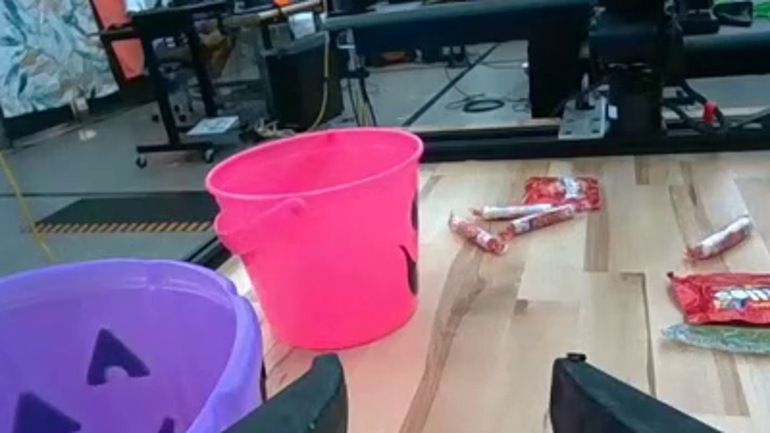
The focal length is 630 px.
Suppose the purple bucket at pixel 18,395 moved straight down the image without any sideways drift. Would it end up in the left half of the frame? Yes
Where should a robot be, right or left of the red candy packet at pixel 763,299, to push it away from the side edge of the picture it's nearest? Right
